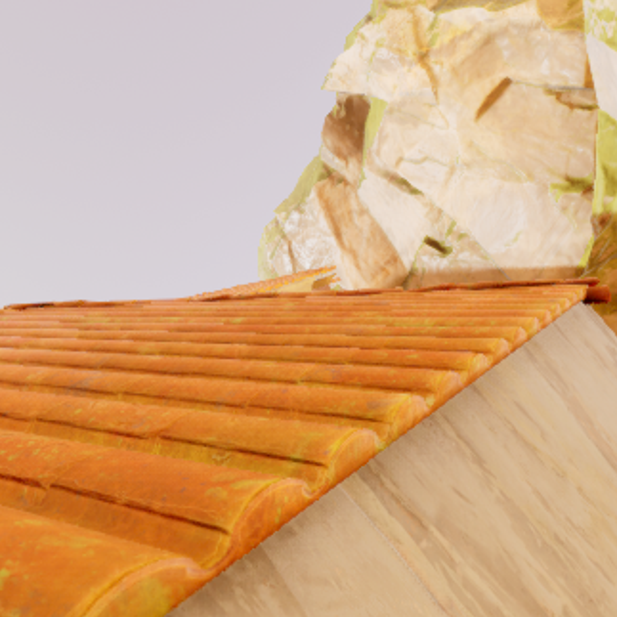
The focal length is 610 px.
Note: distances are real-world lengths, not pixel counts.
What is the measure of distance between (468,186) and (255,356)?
622 inches

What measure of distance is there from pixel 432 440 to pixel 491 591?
0.36 metres

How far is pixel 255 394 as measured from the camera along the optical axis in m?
1.39

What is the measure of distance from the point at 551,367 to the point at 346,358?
1007 mm

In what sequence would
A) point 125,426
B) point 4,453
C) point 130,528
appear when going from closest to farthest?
point 130,528 < point 4,453 < point 125,426

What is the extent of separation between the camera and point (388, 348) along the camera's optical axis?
2.04 meters

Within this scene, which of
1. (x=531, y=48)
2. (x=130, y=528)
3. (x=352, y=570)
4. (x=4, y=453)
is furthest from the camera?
(x=531, y=48)

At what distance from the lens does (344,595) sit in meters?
0.87

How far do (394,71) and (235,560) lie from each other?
696 inches

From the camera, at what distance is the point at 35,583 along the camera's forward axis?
58cm

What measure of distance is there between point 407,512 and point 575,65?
48.1 feet

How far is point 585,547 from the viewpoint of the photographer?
5.07 feet

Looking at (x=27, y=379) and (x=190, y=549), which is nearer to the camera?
(x=190, y=549)

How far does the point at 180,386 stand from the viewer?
151 cm

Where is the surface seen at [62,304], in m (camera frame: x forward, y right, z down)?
(4.66, -1.89, 0.00)

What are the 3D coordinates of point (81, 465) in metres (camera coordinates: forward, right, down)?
(0.94, -0.37, 0.25)

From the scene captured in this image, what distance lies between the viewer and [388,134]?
1836 centimetres

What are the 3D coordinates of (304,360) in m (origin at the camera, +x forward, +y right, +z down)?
(1.89, -0.02, 0.17)

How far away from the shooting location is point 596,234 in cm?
1177

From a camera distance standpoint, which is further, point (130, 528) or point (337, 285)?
point (337, 285)

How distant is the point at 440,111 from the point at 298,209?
788cm

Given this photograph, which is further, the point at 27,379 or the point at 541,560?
the point at 27,379

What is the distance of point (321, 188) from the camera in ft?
72.8
